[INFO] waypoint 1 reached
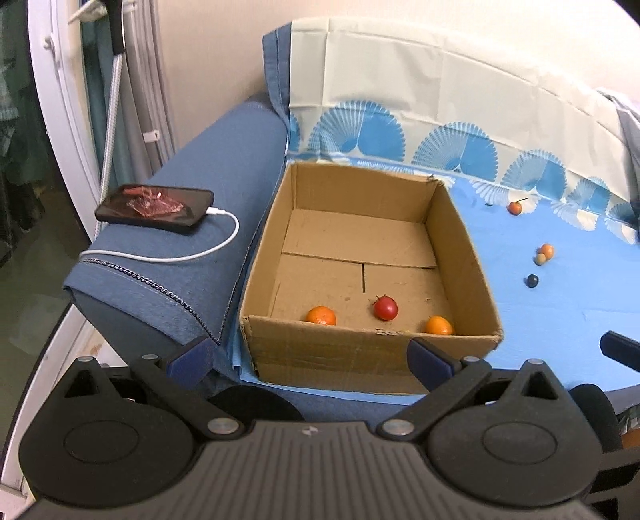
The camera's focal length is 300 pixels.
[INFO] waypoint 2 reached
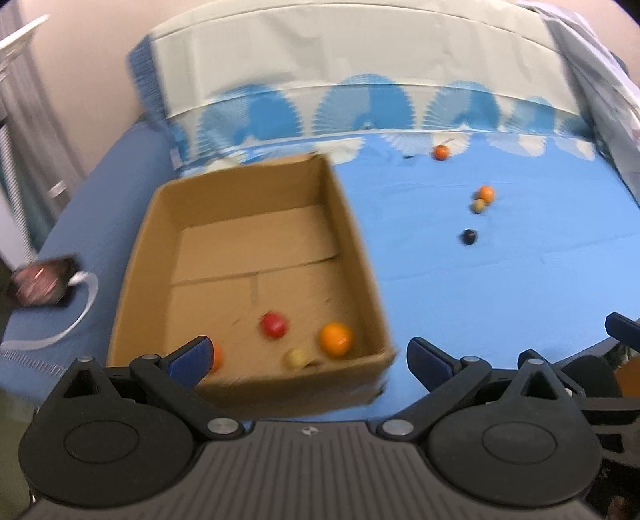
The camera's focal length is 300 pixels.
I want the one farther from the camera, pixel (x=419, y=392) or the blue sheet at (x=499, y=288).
the blue sheet at (x=499, y=288)

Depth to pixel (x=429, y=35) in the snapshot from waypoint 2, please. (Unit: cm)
54.1 centimetres

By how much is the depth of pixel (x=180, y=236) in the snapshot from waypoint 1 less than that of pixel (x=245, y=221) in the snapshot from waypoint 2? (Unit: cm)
18.7 centimetres

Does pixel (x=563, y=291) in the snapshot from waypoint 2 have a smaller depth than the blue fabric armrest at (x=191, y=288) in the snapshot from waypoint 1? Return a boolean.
false

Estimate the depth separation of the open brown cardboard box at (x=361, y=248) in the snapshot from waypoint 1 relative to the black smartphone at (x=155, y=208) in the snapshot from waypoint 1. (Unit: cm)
18.0 centimetres

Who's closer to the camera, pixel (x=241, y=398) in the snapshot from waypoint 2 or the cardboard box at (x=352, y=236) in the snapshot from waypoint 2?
pixel (x=241, y=398) in the snapshot from waypoint 2

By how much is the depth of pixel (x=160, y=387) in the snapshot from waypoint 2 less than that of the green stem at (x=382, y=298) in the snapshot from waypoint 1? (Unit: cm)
32.6 centimetres

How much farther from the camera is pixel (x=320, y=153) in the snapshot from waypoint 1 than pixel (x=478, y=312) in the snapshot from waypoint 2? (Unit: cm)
37.7 centimetres

